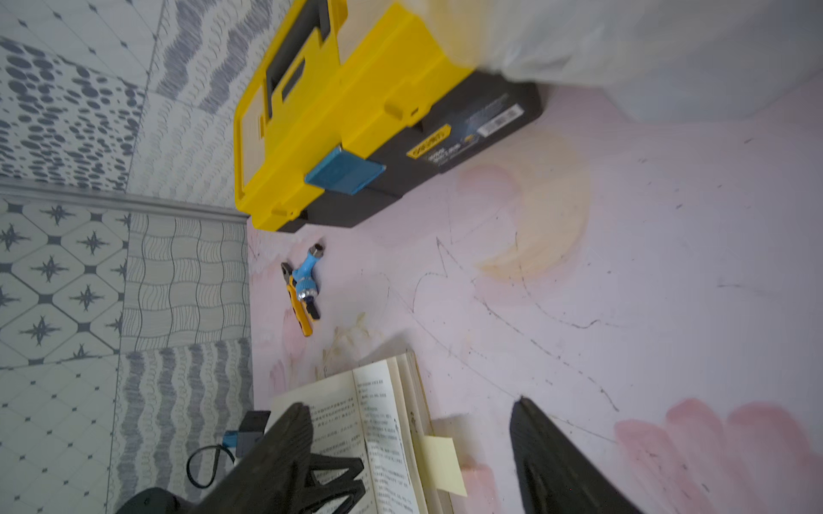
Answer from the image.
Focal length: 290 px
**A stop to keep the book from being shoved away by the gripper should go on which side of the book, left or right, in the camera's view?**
left

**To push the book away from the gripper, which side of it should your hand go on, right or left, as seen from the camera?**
right

